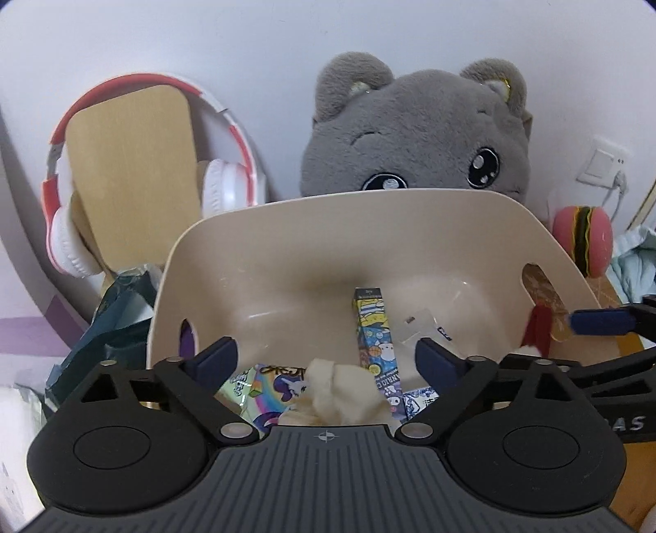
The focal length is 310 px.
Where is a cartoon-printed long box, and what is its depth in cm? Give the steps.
Location: (373, 328)
Edge pixels: (359, 359), (394, 351)
Apparent size = sqrt((394 - 359)^2 + (359 - 351)^2) = 36 px
Real size: about 3.2 cm
Distance from the camera = focal length * real size / apparent size = 310 * 3.2 / 36 = 27.6 cm
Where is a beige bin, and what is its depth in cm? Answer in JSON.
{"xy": [287, 246], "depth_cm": 25.5}
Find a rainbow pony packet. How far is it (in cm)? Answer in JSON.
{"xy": [271, 390], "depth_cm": 18.4}
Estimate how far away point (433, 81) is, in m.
0.224
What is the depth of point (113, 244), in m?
0.271
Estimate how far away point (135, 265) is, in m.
0.293
